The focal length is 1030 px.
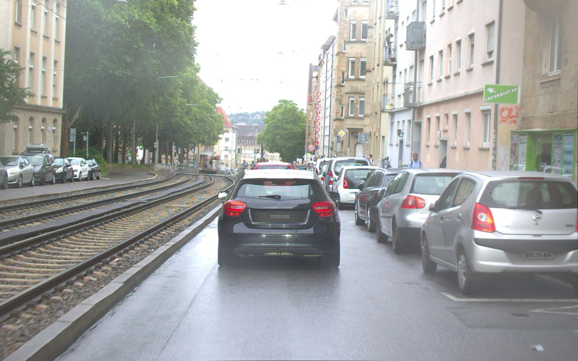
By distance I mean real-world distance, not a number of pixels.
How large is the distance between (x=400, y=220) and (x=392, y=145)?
48.8 meters

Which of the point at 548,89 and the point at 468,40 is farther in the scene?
the point at 468,40

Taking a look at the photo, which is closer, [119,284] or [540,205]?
[119,284]

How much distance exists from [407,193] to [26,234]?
688 centimetres

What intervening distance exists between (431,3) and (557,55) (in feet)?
78.6

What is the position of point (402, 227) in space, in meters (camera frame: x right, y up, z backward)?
(1.94, -0.84, -17.33)

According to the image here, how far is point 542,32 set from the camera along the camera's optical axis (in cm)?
2729

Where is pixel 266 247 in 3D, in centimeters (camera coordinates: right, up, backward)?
(-27, -95, -1401)

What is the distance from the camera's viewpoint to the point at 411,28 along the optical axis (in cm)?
5779

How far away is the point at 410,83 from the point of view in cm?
5786

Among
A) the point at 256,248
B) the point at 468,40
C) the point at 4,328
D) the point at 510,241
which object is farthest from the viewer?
the point at 468,40

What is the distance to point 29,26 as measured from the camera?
6455 cm

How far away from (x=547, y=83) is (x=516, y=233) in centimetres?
1543

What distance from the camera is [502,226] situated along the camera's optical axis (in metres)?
11.8

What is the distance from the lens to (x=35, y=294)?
1064 cm

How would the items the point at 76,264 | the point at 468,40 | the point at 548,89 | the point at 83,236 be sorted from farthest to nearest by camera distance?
the point at 468,40 → the point at 548,89 → the point at 83,236 → the point at 76,264

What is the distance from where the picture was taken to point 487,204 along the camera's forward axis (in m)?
12.0

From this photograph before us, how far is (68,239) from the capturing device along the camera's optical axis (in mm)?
18840

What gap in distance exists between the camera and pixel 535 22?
27955mm

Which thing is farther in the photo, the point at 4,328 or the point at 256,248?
the point at 256,248

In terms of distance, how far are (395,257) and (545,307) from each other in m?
5.38

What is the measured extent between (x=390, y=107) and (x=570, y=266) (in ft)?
183

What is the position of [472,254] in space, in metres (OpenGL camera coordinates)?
(2.14, -0.89, -11.87)
